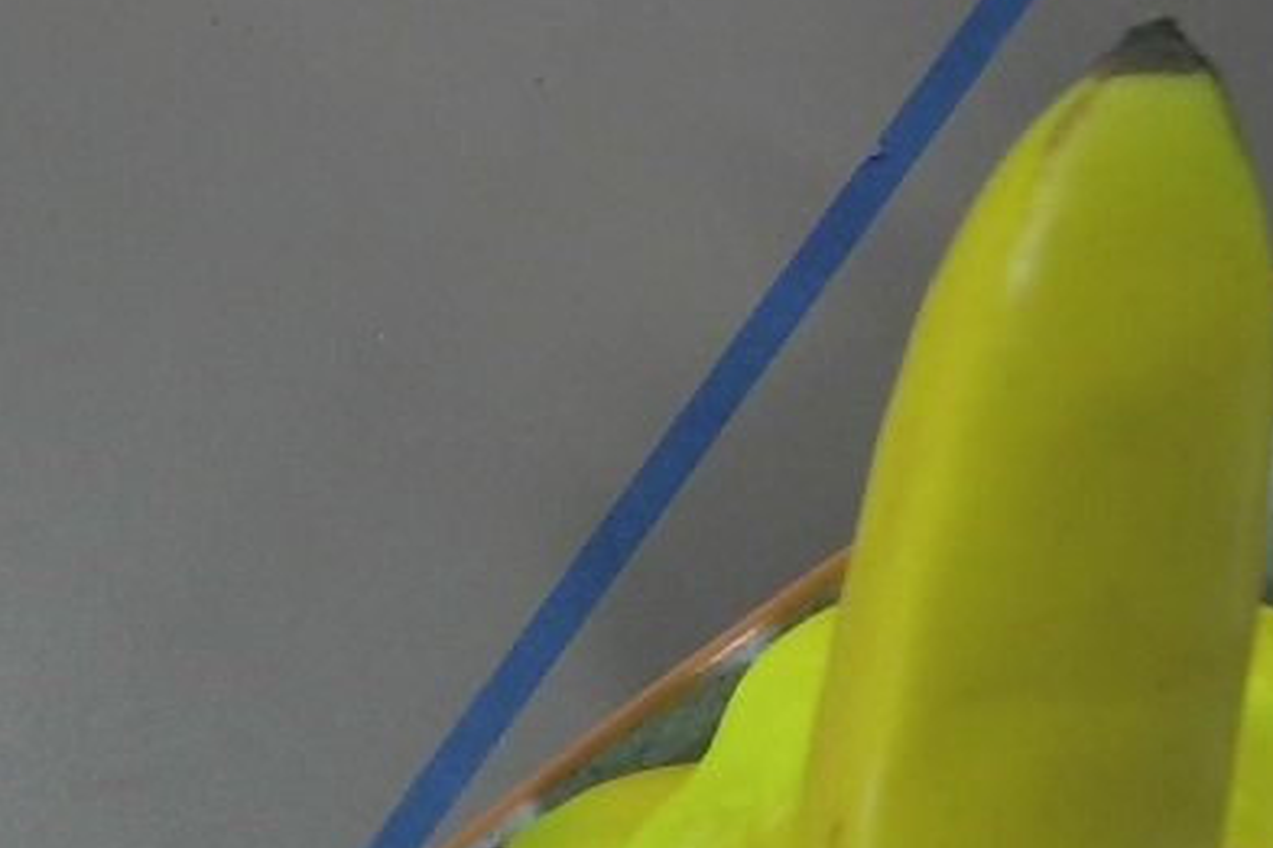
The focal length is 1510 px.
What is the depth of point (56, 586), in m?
0.365
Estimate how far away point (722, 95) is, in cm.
35.1
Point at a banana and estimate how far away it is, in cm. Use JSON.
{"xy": [1014, 800], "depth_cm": 12.0}
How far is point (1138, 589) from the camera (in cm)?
12.3
